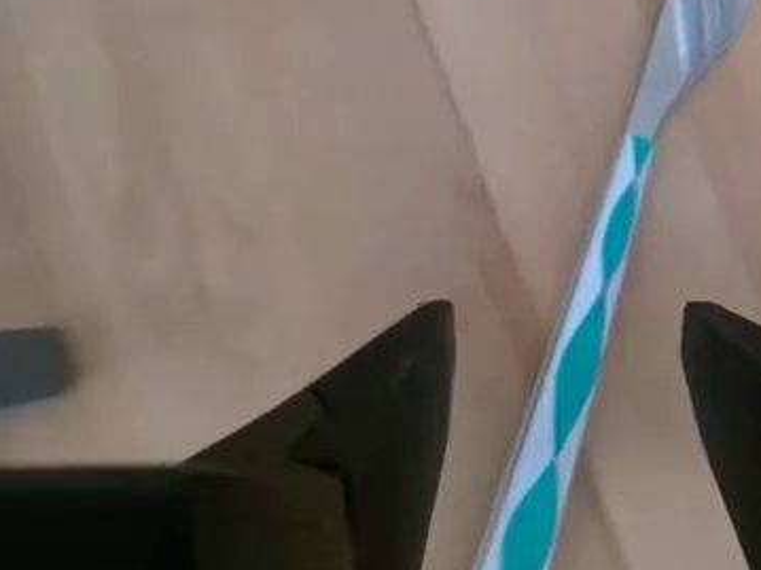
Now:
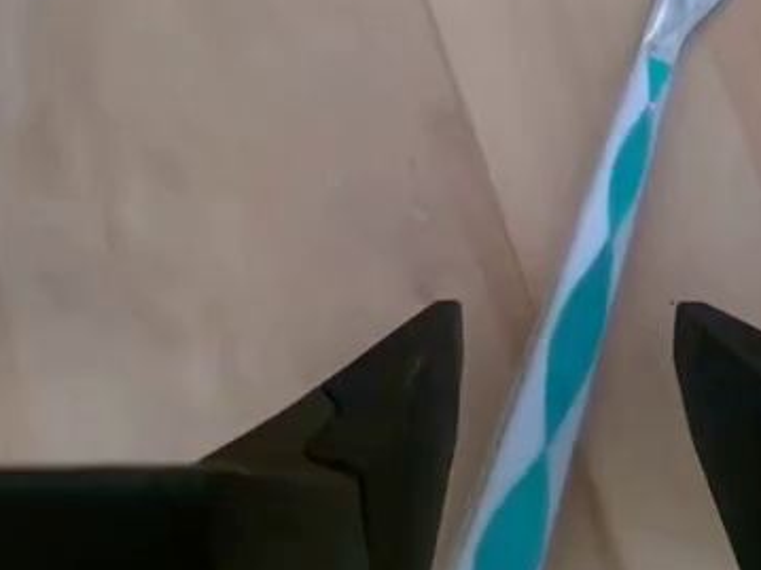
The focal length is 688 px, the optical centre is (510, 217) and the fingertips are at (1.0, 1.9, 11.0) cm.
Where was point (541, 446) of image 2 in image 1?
[551, 455]
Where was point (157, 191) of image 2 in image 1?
[234, 250]
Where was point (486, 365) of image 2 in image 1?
[503, 390]
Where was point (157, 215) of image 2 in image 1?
[235, 270]
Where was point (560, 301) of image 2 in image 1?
[566, 337]
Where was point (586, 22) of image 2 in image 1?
[581, 100]
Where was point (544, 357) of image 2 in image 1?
[553, 380]
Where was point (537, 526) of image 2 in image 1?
[547, 526]
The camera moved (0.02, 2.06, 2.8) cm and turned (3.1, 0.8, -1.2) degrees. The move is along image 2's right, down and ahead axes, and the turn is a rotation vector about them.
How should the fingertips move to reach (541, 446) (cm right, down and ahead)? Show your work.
Same point in image 1: (551, 455)
Lens distortion: small
Corrected for the turn = (551, 455) rotated by (-3.1, -0.8, 1.2) degrees = (537, 498)
Disparity in y = 498 - 446 = 52 px
Pixels from centre = 498 - 217 = 281 px
Depth = (focal length × move down - pixels from centre × move ahead) / disparity = (688 × 2.06 - 281 × 2.8) / 52 = (1417.28 - 786.8) / 52 = 630.48 / 52 = 12.1 cm
Right of the camera = (x - centre x) × depth / focal length = (541 - 510) × 12.1 / 688 = 0.5 cm
Down from the camera = (y - centre y) × depth / focal length = (446 - 217) × 12.1 / 688 = 4.0 cm
Offset = (right, down, depth) - fingertips = (0.5, 4.0, 12.1) - (1.0, 1.9, 11.0) = (-0.5, 2.1, 1.1) cm
Between the fingers? no
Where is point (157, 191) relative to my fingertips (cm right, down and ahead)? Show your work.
Same point in image 1: (234, 250)
Lens distortion: small
Corrected for the turn = (234, 250) rotated by (-3.1, -0.8, 1.2) degrees = (221, 282)
Disparity in y = 282 - 191 = 91 px
Pixels from centre = 282 - 217 = 65 px
Depth = (focal length × move down - pixels from centre × move ahead) / disparity = (688 × 2.06 - 65 × 2.8) / 91 = (1417.28 - 182) / 91 = 1235.28 / 91 = 13.6 cm
Right of the camera = (x - centre x) × depth / focal length = (157 - 510) × 13.6 / 688 = -7.0 cm
Down from the camera = (y - centre y) × depth / focal length = (191 - 217) × 13.6 / 688 = -0.5 cm
Offset = (right, down, depth) - fingertips = (-7.0, -0.5, 13.6) - (1.0, 1.9, 11.0) = (-8.0, -2.4, 2.6) cm
Between the fingers? no
